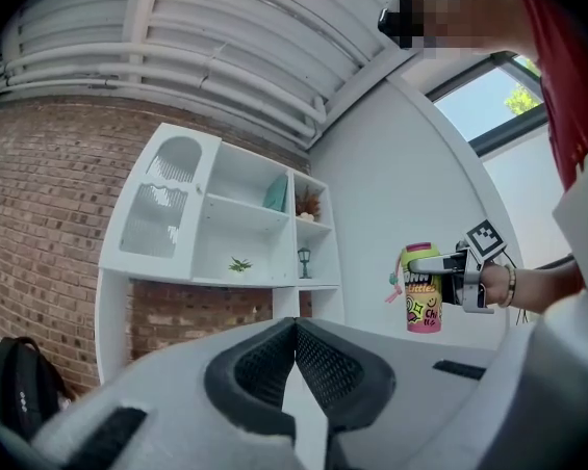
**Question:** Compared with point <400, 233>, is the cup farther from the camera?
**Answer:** no

